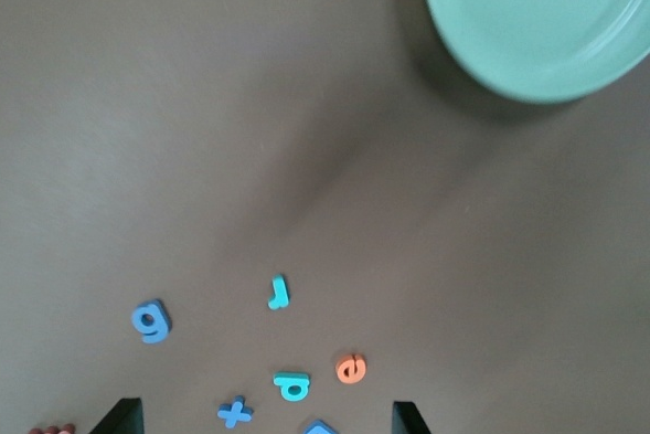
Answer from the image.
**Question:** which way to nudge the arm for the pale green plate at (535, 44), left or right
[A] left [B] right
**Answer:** B

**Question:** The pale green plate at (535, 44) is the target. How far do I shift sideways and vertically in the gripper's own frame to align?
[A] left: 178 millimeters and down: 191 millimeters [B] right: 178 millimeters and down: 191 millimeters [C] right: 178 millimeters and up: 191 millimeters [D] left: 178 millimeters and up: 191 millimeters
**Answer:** C

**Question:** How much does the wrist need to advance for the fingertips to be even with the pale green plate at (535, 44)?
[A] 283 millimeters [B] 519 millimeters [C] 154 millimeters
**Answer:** C

